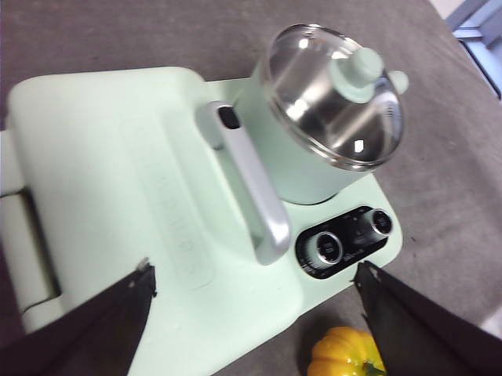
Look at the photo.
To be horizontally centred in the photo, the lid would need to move left.
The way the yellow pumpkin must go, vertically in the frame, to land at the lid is up.
